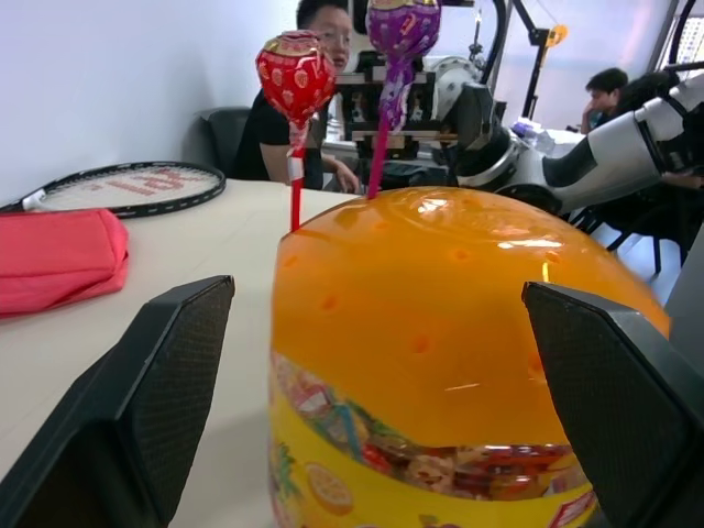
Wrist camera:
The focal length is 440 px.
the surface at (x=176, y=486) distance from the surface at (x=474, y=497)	83mm.
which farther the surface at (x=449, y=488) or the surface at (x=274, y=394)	The surface at (x=274, y=394).
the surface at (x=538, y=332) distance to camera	99mm.
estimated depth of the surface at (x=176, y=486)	70mm.
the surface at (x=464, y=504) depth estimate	119mm.
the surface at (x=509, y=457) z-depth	112mm.
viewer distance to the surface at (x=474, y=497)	118mm.
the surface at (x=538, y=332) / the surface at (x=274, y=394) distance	98mm.
